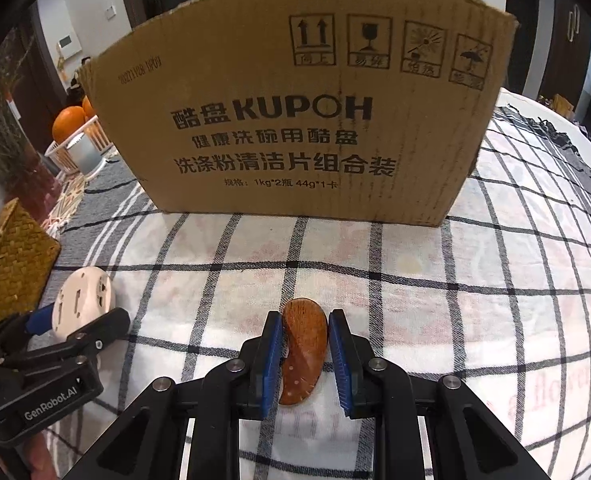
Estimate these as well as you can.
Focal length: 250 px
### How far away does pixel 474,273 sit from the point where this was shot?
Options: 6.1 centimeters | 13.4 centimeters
13.4 centimeters

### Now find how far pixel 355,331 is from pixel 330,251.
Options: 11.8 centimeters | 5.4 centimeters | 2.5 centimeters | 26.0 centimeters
5.4 centimeters

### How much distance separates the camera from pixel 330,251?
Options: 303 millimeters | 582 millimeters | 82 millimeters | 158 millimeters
158 millimeters

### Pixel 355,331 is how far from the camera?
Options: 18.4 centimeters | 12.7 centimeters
12.7 centimeters

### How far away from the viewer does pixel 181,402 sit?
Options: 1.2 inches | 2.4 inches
2.4 inches

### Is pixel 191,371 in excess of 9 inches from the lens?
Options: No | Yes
No

